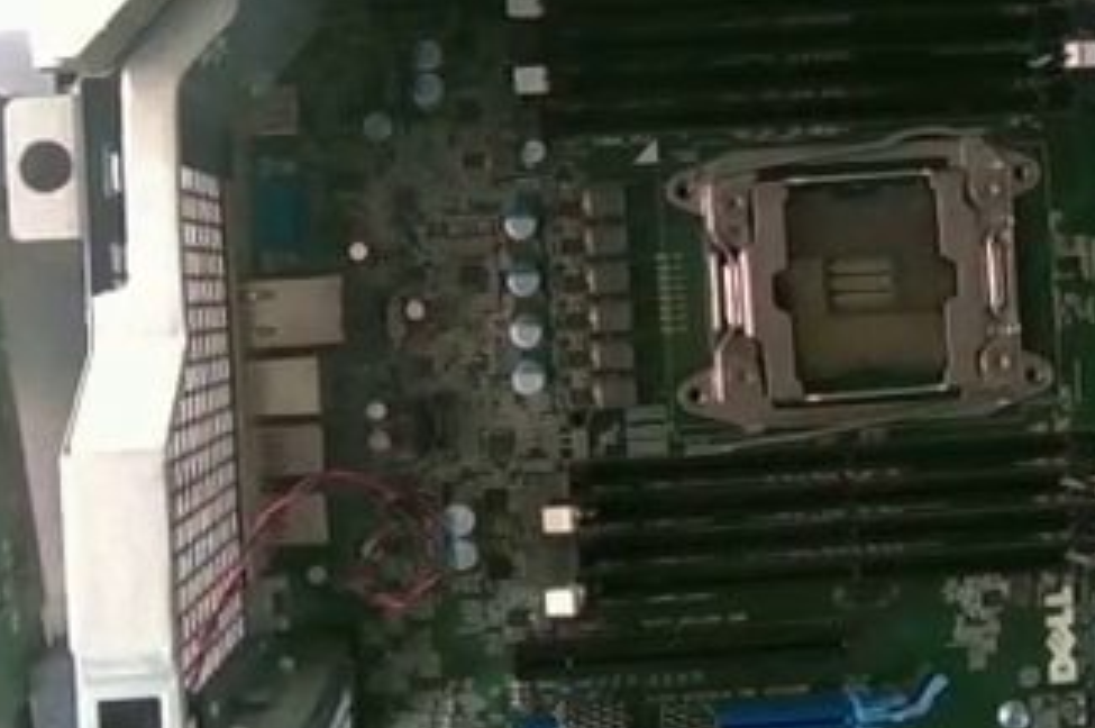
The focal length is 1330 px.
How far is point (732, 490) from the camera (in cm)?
35.8
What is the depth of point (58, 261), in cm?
37.2
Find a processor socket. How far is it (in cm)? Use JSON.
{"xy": [867, 294], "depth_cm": 35.9}
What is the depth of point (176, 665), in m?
0.209
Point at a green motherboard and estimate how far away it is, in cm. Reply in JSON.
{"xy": [786, 460], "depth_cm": 35.9}
